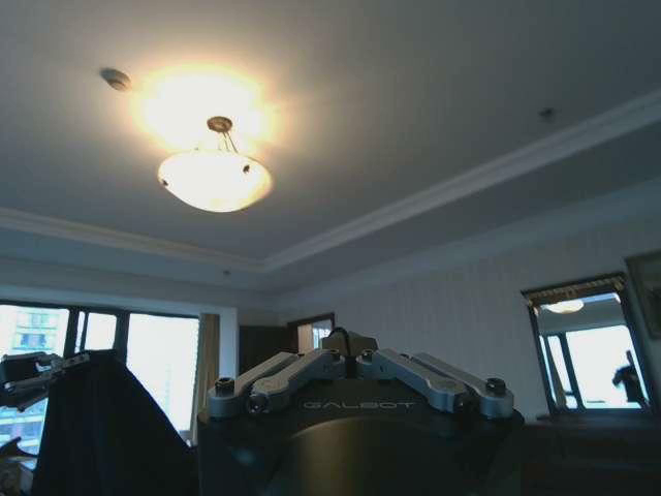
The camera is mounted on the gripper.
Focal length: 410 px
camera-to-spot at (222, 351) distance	4.5 m
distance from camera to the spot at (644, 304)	2.6 m
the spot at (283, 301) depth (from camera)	4.9 m
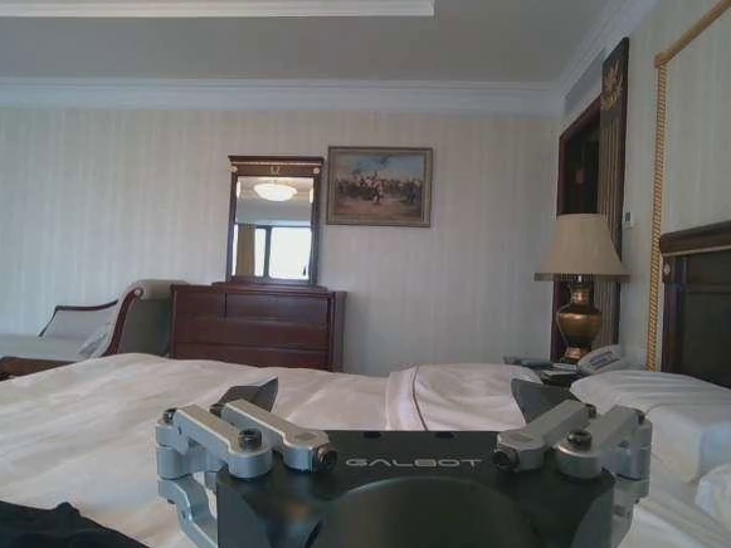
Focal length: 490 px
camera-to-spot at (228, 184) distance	3.8 m
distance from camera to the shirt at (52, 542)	0.6 m
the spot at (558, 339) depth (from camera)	3.4 m
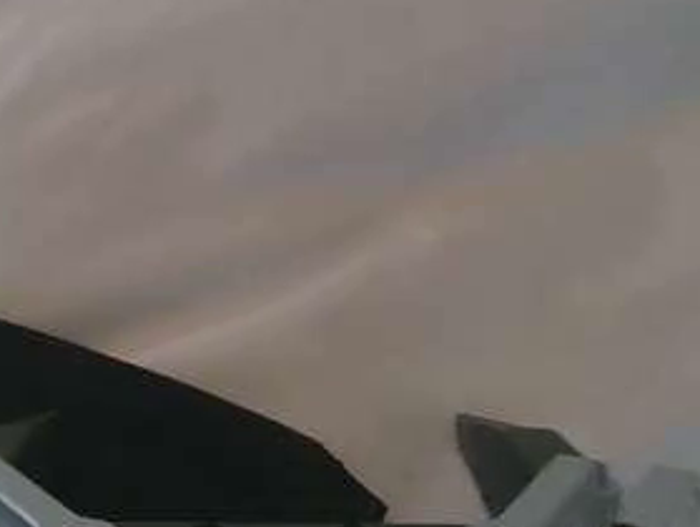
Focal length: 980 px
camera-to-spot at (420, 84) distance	0.3 m
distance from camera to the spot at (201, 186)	0.3 m
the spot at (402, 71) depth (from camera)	0.3 m
